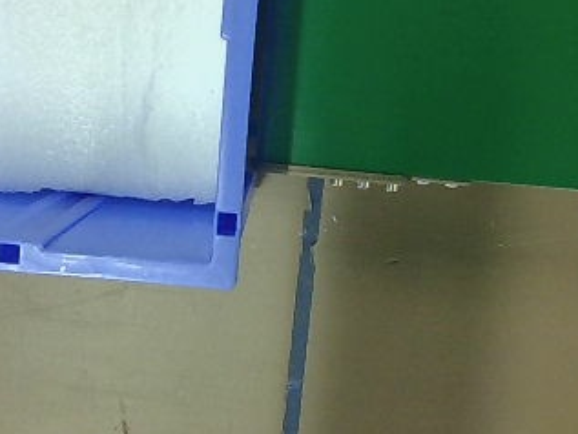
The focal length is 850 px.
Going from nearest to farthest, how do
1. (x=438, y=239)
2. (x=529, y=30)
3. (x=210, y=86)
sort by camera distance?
1. (x=529, y=30)
2. (x=210, y=86)
3. (x=438, y=239)

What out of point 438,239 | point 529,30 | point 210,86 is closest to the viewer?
point 529,30

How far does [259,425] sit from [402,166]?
0.662 feet

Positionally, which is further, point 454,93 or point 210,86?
point 210,86

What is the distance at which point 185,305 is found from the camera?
1.712ft

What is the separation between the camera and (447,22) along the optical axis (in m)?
0.419

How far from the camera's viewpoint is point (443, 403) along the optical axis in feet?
1.746

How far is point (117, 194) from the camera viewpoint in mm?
474

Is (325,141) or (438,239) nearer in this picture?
(325,141)

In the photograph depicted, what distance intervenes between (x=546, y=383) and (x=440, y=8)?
0.249 meters

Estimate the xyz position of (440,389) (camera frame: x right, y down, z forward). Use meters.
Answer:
(0.093, 0.106, 0.530)

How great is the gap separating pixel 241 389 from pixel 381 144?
192 millimetres

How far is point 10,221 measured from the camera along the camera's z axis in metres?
0.415

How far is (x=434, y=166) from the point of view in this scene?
16.95 inches

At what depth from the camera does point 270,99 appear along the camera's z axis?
424 millimetres

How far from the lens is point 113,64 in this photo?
460 millimetres

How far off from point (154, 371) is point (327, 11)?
24.9 cm

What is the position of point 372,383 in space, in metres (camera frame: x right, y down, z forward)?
(0.052, 0.103, 0.530)

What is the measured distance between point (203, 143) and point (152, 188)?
1.52 inches

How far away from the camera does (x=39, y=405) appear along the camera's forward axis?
53.4 centimetres

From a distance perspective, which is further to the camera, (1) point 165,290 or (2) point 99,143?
(1) point 165,290

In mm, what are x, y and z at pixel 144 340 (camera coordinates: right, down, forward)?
(-89, 76, 526)

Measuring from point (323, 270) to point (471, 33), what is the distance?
173mm
